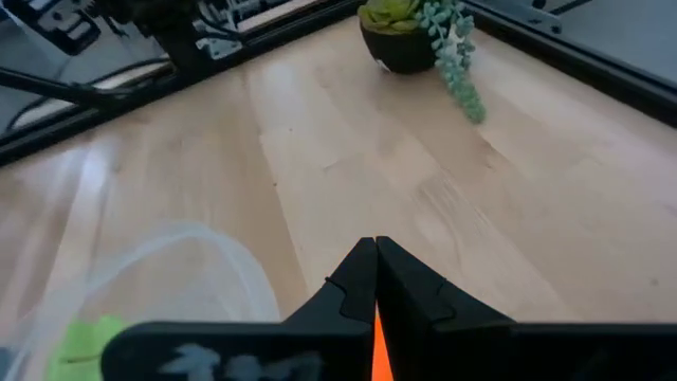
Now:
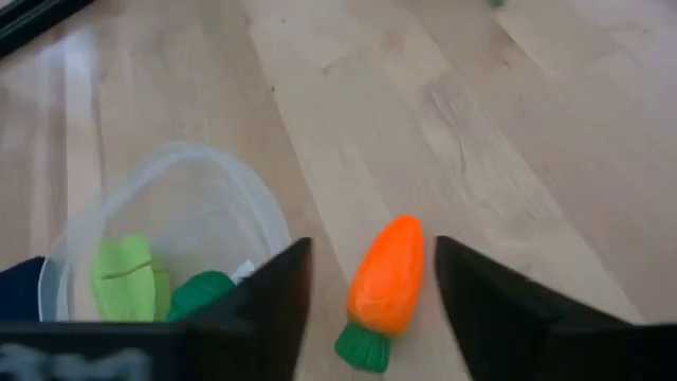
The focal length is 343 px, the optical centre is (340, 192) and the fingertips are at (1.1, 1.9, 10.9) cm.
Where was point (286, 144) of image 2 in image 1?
[283, 231]
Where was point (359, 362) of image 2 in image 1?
out of view
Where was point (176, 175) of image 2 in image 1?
[169, 256]
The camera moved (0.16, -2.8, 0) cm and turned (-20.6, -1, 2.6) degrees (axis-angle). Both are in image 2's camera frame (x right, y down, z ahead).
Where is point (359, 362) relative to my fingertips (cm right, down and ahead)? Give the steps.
In image 1: out of view, so can't triangulate
Depth ≈ 18.2 cm
Right of the camera = (x − centre x) × depth ÷ focal length = (359 − 340) × 18.2 ÷ 343 = 1.0 cm
Down from the camera = (y − centre y) × depth ÷ focal length = (362 − 192) × 18.2 ÷ 343 = 9.0 cm
Offset = (right, down, depth) − fingertips = (1.0, 9.0, 18.2) − (1.1, 1.9, 10.9) = (-0.1, 7.1, 7.3) cm
If I closed now, would that point be between the fingertips? no
